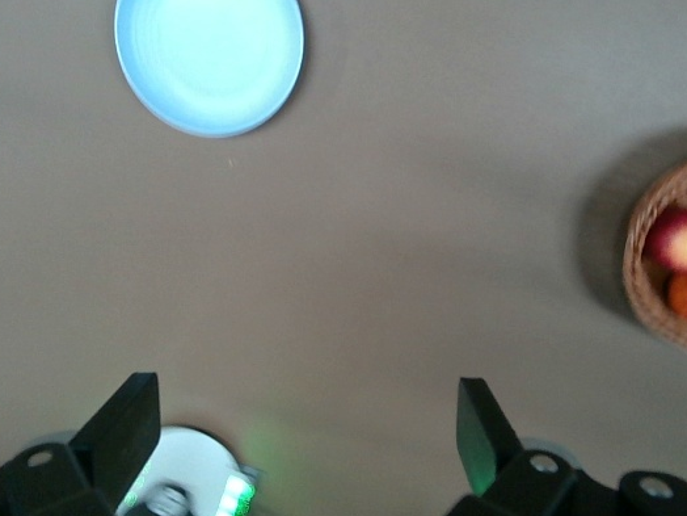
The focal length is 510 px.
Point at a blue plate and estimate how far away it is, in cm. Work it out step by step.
Location: (210, 37)
Edges: (116, 33), (303, 33)
Size in the image = 303 - 116 = 187 px
Real size ~ 19.7 cm
Distance from the camera = focal length * real size / size in the image = 510 * 19.7 / 187 = 53.7 cm
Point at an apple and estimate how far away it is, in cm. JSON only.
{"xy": [685, 238], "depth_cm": 52.1}
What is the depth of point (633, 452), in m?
0.689
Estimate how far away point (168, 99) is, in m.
0.554
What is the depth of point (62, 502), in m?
0.085
